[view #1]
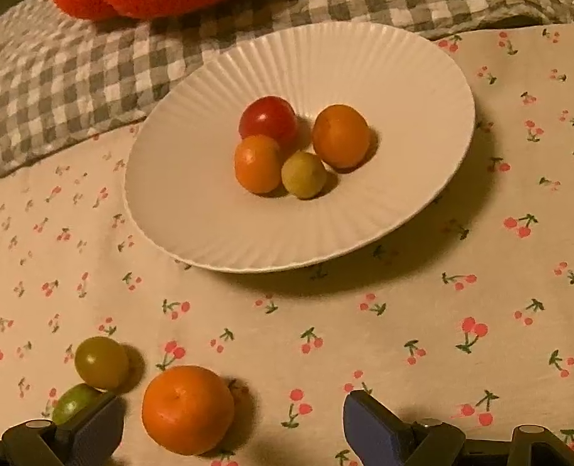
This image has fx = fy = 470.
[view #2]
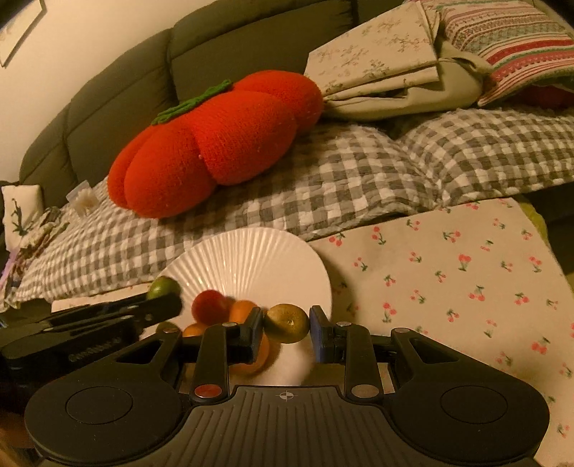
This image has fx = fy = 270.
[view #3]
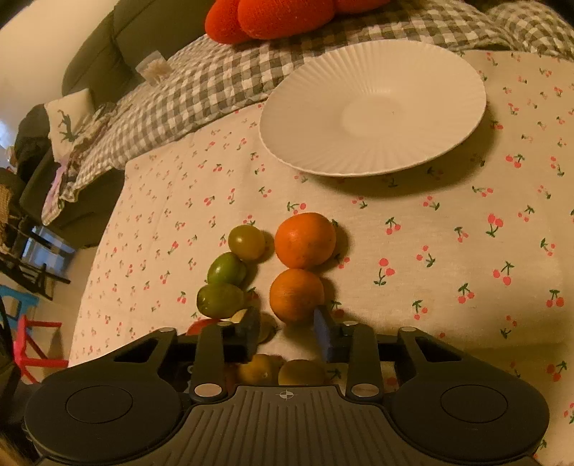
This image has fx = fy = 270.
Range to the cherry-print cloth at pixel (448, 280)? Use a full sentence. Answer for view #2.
Along the camera's viewing axis, the cherry-print cloth at pixel (448, 280) is 206 mm out.
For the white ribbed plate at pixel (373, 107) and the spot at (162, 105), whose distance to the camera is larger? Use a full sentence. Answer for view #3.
Given the white ribbed plate at pixel (373, 107) and the spot at (162, 105), the farther one from the lens is the spot at (162, 105).
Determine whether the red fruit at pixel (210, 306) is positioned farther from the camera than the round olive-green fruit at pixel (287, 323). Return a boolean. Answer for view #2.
true
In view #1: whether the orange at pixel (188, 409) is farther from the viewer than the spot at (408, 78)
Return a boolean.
false
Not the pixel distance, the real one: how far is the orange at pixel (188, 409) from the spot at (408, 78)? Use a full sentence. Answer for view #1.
The orange at pixel (188, 409) and the spot at (408, 78) sit about 226 mm from each other.
